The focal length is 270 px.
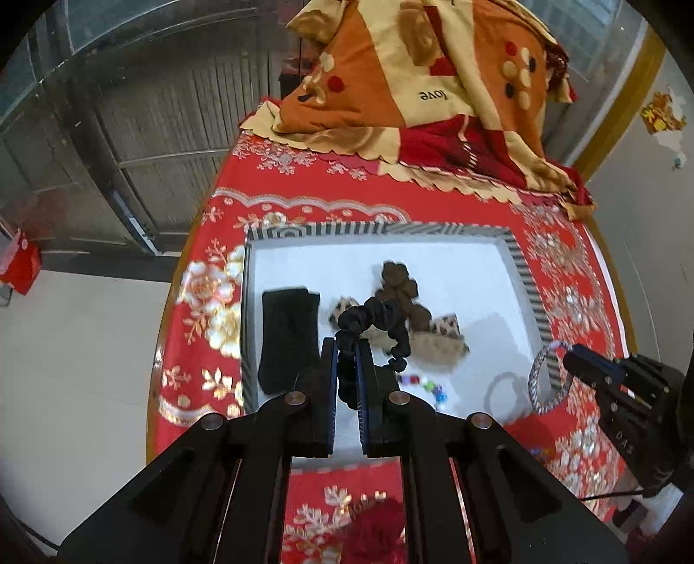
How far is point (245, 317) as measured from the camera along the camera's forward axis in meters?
0.224

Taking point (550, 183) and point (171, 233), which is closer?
point (550, 183)

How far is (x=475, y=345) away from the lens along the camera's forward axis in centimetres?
26.3

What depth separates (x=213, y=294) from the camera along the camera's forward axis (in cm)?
25.3

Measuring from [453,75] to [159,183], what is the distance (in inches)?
38.47

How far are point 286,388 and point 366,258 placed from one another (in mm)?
167

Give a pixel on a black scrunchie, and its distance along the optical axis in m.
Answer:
(373, 317), 0.133 m

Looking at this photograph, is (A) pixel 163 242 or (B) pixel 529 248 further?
(A) pixel 163 242

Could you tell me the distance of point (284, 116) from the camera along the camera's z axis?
1.211 ft

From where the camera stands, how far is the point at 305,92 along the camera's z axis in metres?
0.402

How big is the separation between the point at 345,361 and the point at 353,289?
160mm

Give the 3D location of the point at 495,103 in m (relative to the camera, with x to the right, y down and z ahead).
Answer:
(0.283, -0.335, 0.353)

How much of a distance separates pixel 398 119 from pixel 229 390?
1.509 feet

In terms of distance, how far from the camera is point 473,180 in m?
0.393

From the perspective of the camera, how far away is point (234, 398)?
215 mm

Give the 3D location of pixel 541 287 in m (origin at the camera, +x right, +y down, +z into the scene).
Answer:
(0.294, 0.006, 0.318)

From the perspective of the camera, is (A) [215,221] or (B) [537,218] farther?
(B) [537,218]

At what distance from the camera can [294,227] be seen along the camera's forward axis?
26.3cm

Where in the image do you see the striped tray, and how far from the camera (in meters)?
[527, 278], 0.280 meters

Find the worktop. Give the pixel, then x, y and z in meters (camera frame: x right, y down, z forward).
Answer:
(208, 243), at (-0.151, -0.045, 0.271)
